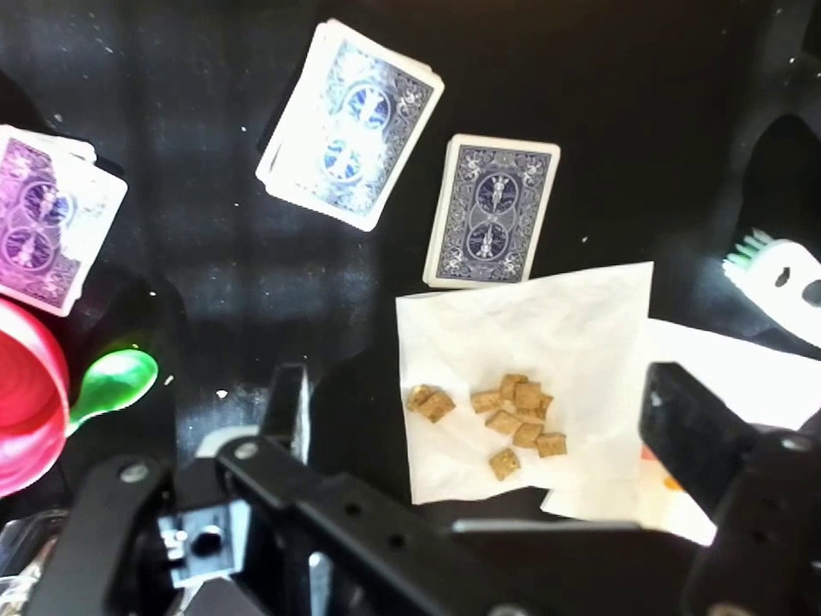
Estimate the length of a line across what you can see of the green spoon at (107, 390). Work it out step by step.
Real span ≈ 3.3 cm
Opposite edges: (93, 361), (117, 410)
Apparent span = √((117 − 93)² + (410 − 361)²) = 55 px
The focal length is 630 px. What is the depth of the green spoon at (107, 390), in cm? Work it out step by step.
Depth = focal length × real span ÷ apparent span = 630 × 3.3 ÷ 55 = 37.8 cm
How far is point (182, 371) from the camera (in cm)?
38.7
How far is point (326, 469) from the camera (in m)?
0.431
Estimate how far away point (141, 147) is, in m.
0.331
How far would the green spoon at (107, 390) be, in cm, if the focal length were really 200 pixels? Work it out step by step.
Depth = focal length × real span ÷ apparent span = 200 × 3.3 ÷ 55 = 12.0 cm
